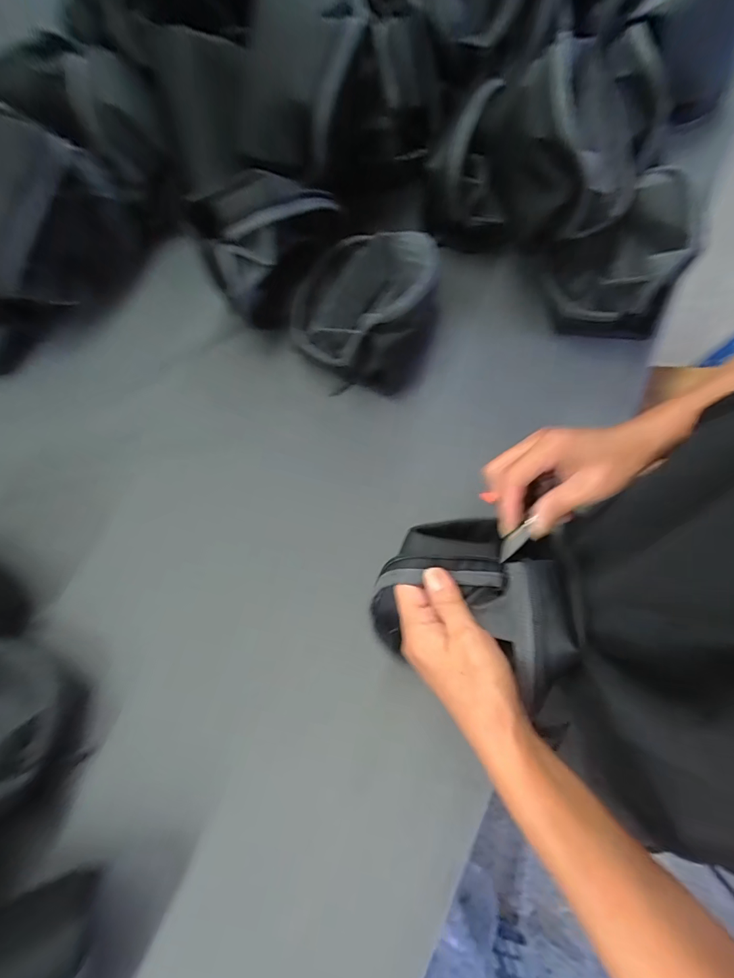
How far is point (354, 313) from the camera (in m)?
0.390
